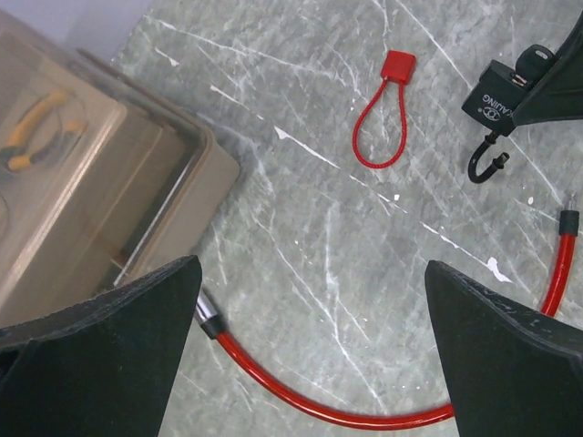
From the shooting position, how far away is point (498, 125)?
35.1 cm

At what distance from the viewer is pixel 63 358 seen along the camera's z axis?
77 mm

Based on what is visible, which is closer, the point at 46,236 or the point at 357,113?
the point at 46,236

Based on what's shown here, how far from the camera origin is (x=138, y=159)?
0.362 m

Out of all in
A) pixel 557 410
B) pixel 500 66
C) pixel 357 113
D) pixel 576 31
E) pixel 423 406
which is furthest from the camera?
pixel 357 113

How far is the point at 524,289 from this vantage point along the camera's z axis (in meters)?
0.390

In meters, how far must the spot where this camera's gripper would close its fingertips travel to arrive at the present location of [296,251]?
0.321

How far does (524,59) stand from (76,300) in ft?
1.512

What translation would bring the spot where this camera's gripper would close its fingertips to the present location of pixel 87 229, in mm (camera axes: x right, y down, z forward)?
(-183, -8, 208)

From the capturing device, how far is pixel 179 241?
0.455 m

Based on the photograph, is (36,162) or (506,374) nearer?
(506,374)

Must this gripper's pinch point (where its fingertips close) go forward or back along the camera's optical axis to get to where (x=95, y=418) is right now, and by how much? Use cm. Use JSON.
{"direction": "back", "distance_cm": 6.1}

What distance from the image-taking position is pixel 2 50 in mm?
367

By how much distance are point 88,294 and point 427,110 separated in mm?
410

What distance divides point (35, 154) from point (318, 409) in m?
0.370

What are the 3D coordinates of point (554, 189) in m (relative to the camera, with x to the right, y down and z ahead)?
(0.280, -0.031, 0.393)

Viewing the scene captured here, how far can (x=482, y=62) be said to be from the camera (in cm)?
43.3

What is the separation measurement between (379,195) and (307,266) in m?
0.118

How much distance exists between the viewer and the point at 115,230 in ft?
1.260

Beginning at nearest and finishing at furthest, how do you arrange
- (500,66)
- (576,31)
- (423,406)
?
(576,31), (500,66), (423,406)

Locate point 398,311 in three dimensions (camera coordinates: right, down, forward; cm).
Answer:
(11.9, 10.3, 42.5)

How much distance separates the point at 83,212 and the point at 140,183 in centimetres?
5.6

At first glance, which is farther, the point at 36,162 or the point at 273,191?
the point at 273,191

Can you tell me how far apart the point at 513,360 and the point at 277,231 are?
0.409 meters

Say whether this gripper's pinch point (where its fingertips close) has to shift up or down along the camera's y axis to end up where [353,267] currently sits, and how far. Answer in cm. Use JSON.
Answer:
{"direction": "down", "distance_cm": 3.7}

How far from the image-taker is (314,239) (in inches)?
18.30

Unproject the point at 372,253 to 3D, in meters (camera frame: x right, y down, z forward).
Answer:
(0.092, 0.040, 0.442)
